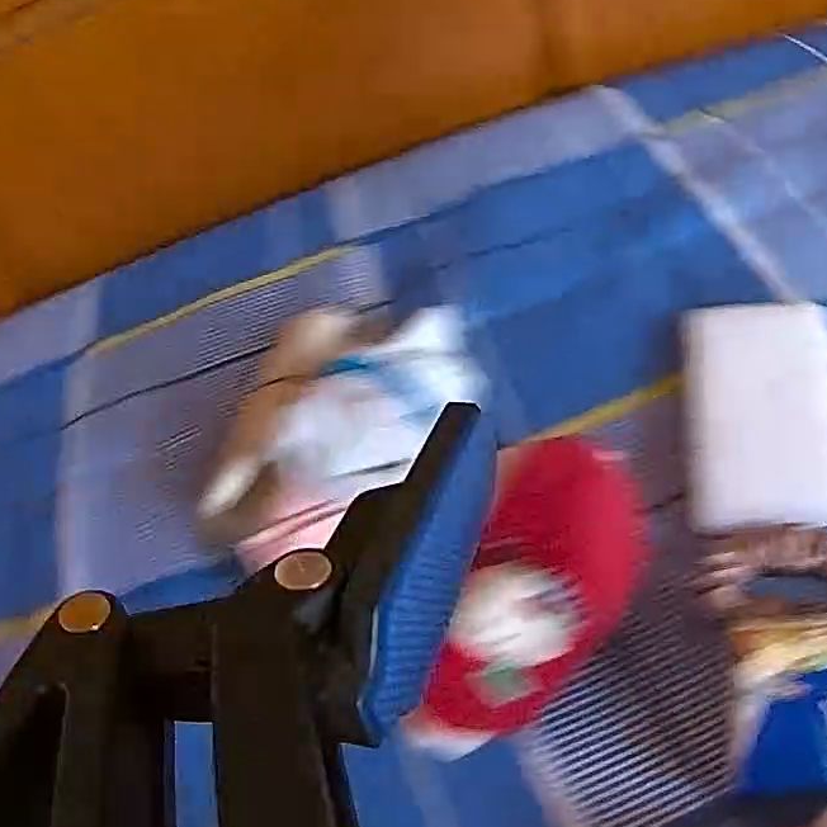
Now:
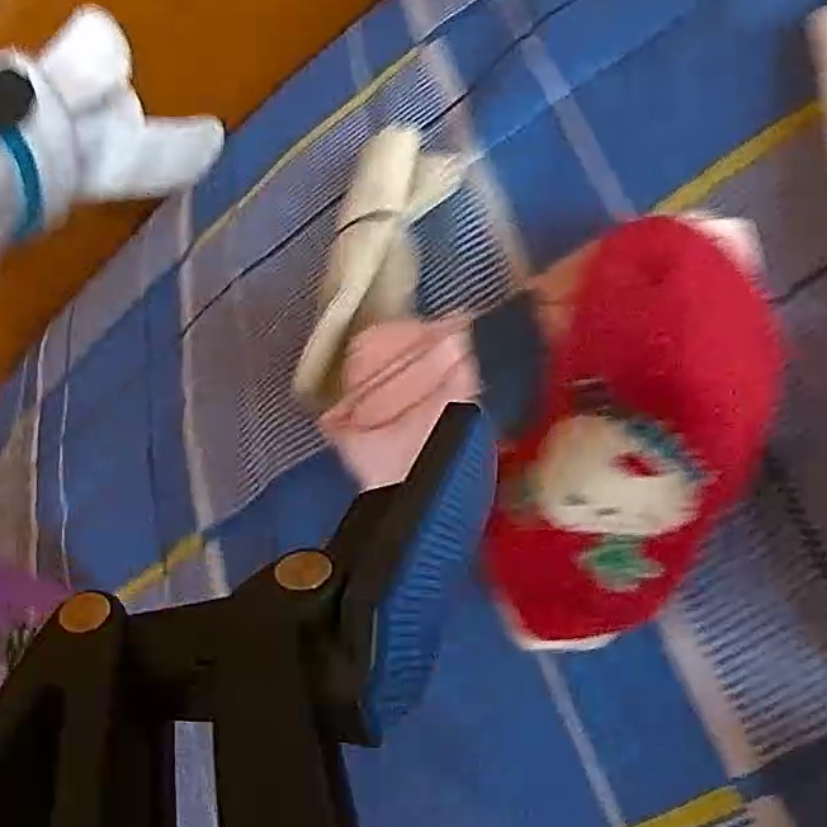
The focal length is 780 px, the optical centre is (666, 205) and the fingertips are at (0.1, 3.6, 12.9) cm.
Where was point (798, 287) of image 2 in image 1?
[651, 509]
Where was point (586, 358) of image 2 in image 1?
[502, 526]
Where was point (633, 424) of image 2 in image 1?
[530, 579]
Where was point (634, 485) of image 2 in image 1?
[523, 625]
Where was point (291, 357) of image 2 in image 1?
[194, 477]
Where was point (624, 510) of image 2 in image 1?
[512, 643]
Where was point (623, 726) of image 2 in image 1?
[486, 818]
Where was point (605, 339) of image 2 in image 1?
[520, 513]
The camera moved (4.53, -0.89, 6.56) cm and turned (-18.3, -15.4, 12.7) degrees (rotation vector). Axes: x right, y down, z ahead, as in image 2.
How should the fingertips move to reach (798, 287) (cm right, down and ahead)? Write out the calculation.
In image 1: (651, 509)
Lens distortion: small
Corrected for the turn = (651, 509) rotated by (18.3, 15.4, -12.7) degrees = (898, 226)
Disparity in x = 898 − 798 = 100 px
Pixels from centre = 898 − 666 = 232 px
Depth = (focal length × move right − pixels from centre × move ahead) / disparity = (780 × 4.53 − 232 × 6.56) / 100 = (3533.4 − 1521.92) / 100 = 2011.48 / 100 = 20.1 cm
Right of the camera = (x − centre x) × depth / focal length = (798 − 666) × 20.1 / 780 = 3.4 cm
Down from the camera = (y − centre y) × depth / focal length = (287 − 205) × 20.1 / 780 = 2.1 cm
From the fingertips = (right, down, depth) − fingertips = (3.4, 2.1, 20.1) − (0.1, 3.6, 12.9) = (3.3, -1.5, 7.2) cm
Between the fingers? no
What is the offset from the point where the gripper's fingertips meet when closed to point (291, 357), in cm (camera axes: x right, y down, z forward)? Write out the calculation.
In image 1: (194, 477)
Lens distortion: too large to triangulate
Estimated depth ≈ 27.1 cm
Right of the camera ≈ -14.5 cm
Down from the camera ≈ 5.8 cm
From the fingertips = (right, down, depth) − fingertips = (-14.5, 5.8, 27.1) − (0.1, 3.6, 12.9) = (-14.6, 2.2, 14.2) cm
Between the fingers? no
